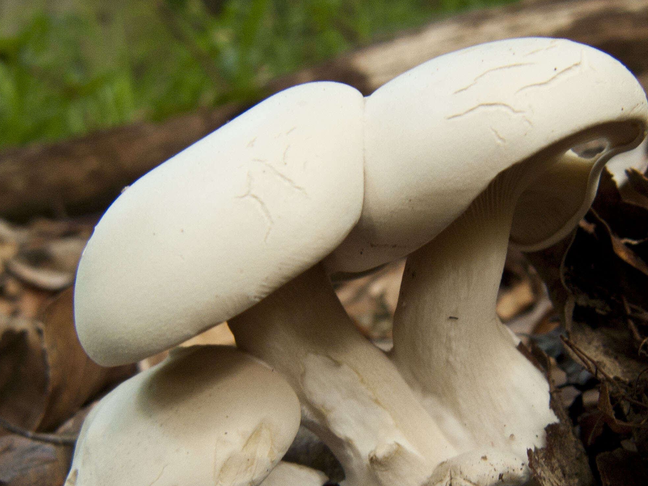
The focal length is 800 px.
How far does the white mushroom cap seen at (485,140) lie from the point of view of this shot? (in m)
0.131 metres
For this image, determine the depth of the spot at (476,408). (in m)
0.165 metres
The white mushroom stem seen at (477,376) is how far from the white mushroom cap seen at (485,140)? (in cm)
5.4 centimetres
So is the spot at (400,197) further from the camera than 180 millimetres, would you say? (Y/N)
N
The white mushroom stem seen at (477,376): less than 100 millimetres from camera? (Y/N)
N
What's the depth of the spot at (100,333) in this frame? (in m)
0.138 metres
